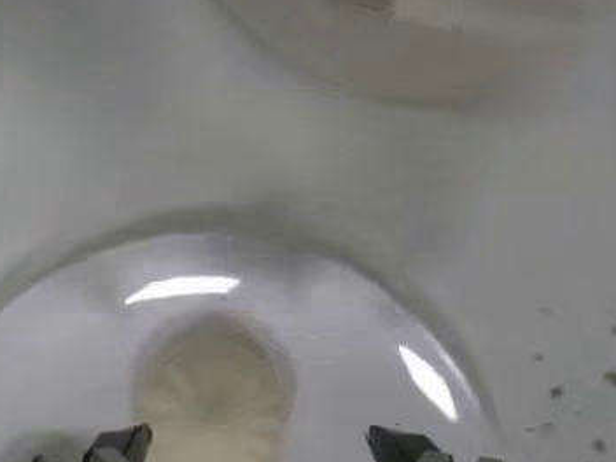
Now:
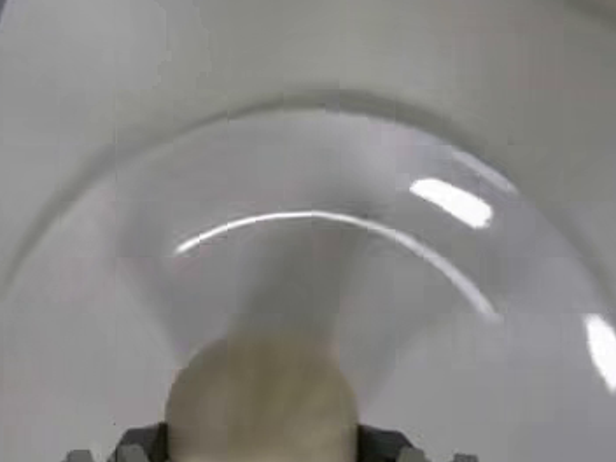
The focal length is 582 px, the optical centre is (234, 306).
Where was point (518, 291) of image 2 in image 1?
[365, 345]
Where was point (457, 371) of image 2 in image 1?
[334, 430]
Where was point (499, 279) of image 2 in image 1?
[346, 339]
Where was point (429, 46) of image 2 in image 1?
[235, 156]
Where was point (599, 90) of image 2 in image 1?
[387, 158]
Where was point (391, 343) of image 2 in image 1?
[268, 421]
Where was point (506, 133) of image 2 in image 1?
[320, 212]
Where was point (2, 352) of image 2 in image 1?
out of view
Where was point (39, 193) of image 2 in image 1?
out of view
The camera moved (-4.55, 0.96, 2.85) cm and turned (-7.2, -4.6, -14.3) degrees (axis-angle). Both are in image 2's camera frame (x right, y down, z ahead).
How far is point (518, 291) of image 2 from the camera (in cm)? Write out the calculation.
In image 1: (365, 345)
Lens distortion: small
With the camera's turn undone = (365, 345) rotated by (7.2, 4.6, 14.3) degrees = (409, 310)
Parallax in x = 409 - 518 = -109 px
Pixels from centre = 409 - 234 = 175 px
Depth = (focal length · move right - pixels from centre · move ahead) / parallax = (582 · (-4.55) - 175 · 2.85) / (-109) = (-2648.1 - 498.75) / (-109) = -3146.85 / (-109) = 28.9 cm
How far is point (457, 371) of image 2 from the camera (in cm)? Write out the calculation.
In image 1: (334, 430)
Lens distortion: small
With the camera's turn undone = (334, 430) rotated by (7.2, 4.6, 14.3) degrees = (355, 383)
Parallax in x = 355 - 457 = -102 px
Pixels from centre = 355 - 234 = 121 px
Depth = (focal length · move right - pixels from centre · move ahead) / parallax = (582 · (-4.55) - 121 · 2.85) / (-102) = (-2648.1 - 344.85) / (-102) = -2992.95 / (-102) = 29.3 cm
